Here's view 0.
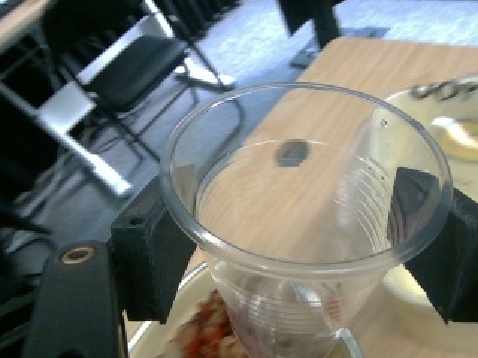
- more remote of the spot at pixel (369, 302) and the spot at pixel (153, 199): The spot at pixel (369, 302).
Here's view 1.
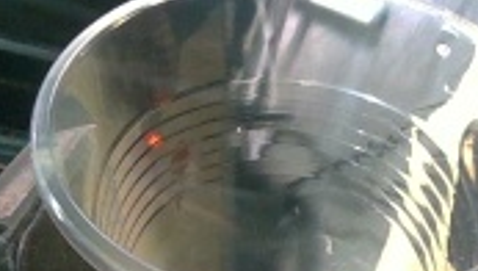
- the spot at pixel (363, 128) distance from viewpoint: 0.13 meters.
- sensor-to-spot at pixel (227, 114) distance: 0.13 meters.
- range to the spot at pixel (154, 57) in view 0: 1.24 meters.
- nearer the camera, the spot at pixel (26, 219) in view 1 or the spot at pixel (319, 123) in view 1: The spot at pixel (26, 219) in view 1.
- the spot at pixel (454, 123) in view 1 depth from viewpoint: 0.10 meters.
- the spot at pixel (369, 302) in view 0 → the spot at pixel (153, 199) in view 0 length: 0.27 meters.
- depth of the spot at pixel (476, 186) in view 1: 0.09 meters.
